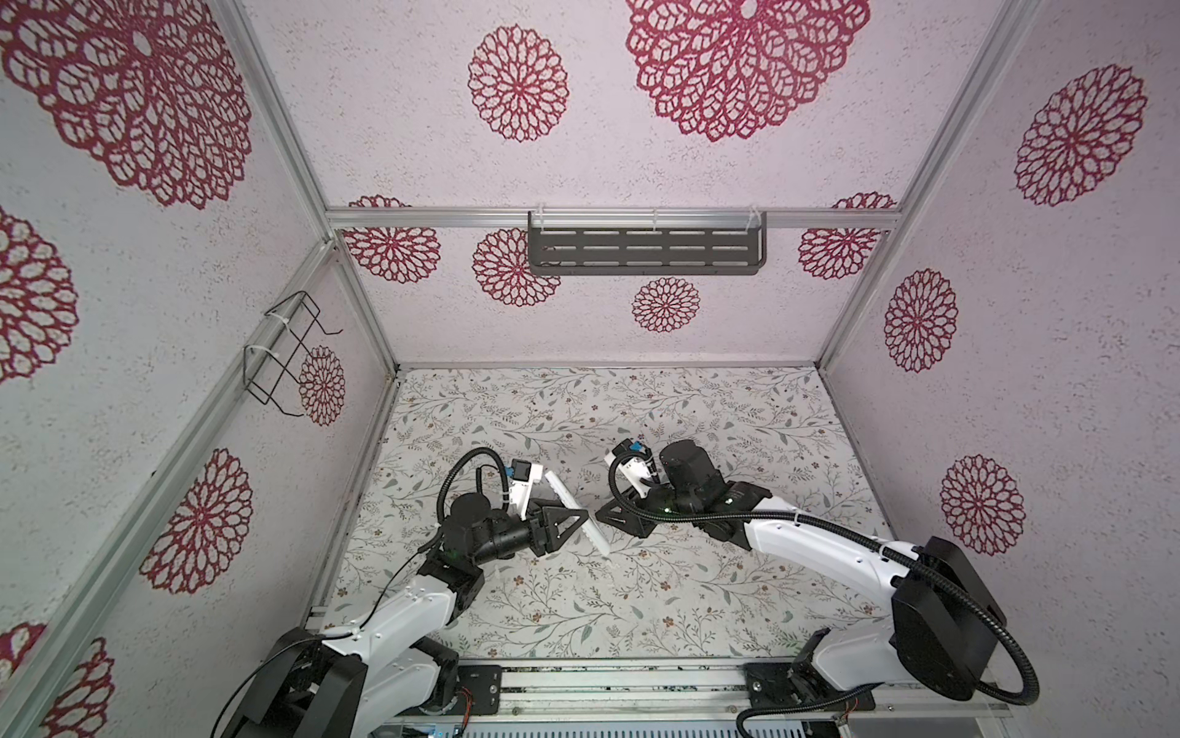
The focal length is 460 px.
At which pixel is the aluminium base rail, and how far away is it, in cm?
(491, 693), 74.4 cm
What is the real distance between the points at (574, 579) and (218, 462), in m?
0.617
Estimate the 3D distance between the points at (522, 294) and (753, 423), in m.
0.646
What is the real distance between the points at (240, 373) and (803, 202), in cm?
107.5
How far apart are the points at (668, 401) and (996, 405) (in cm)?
62.1
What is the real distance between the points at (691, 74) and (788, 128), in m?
0.207
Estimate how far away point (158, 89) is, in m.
0.596
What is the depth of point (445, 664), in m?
0.658
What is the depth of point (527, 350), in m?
1.246
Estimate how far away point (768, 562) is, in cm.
89.7
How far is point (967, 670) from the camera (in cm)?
42.1
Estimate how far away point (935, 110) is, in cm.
81.4
